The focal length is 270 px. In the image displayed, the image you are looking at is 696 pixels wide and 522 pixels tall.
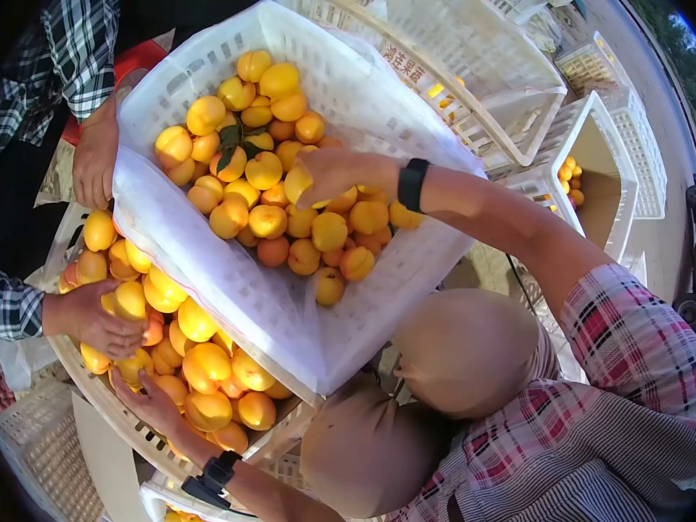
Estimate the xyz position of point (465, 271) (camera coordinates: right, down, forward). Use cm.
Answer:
(31.7, 2.7, 67.5)

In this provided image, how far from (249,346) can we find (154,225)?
185mm

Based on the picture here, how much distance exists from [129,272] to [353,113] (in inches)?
17.89

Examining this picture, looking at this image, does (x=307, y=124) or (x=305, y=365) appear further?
(x=307, y=124)

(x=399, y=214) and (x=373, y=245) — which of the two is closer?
(x=399, y=214)

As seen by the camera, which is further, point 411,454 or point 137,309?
point 137,309

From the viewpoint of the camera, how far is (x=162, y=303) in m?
0.296

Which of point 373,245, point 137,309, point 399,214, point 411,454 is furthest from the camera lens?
point 373,245

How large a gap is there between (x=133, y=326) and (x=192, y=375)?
0.111 m

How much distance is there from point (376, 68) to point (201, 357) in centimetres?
45.4

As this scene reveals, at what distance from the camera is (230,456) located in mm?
267

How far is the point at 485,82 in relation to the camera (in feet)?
1.758

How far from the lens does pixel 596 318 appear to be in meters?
0.123

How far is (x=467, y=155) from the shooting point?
12.07 inches

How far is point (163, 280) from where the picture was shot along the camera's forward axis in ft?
0.967

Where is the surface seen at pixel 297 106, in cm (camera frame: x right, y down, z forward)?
(-10.1, -30.2, 45.2)

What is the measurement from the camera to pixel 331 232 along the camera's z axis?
0.470 meters

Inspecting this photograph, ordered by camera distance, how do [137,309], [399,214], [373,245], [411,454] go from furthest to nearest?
[373,245], [399,214], [137,309], [411,454]

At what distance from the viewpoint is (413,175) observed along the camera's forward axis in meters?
0.262

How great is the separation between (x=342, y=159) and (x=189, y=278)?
0.227m

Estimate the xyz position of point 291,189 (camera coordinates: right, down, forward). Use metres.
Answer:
(-0.085, -0.108, 0.390)

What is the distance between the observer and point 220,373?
0.323 metres

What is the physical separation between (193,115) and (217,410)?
47.6 cm
